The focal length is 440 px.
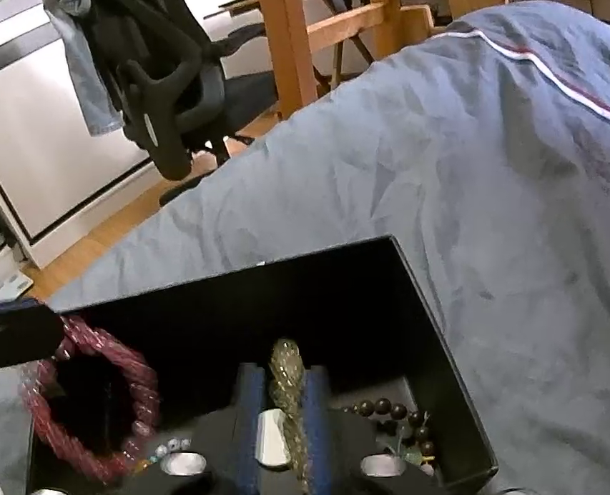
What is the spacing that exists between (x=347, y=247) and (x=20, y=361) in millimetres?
142

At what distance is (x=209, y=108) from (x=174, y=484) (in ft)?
4.183

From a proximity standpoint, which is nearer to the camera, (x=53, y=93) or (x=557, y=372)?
(x=557, y=372)

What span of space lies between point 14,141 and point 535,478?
2.007 m

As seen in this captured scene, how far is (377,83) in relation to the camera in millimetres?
351

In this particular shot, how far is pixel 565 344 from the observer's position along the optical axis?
197 millimetres

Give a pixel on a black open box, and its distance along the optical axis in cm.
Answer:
(415, 299), 18.1 cm

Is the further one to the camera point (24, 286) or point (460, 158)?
point (24, 286)

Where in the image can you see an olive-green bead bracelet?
(289, 378)

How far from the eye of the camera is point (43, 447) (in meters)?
0.149

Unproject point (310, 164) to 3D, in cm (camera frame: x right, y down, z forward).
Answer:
(0.4, -5.9, 31.2)

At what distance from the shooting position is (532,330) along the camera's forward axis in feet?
0.683

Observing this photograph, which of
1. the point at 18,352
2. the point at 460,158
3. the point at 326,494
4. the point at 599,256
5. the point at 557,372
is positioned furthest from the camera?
the point at 460,158

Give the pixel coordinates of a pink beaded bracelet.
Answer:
[100,406]

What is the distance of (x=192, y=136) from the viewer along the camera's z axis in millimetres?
1319

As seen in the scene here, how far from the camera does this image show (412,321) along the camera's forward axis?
0.620ft

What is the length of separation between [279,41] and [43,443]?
20.68 inches

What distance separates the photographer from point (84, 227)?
72.63 inches

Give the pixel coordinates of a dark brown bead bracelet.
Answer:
(393, 410)

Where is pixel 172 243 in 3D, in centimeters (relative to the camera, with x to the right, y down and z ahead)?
(-8.9, -0.4, 28.9)

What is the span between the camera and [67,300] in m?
0.266
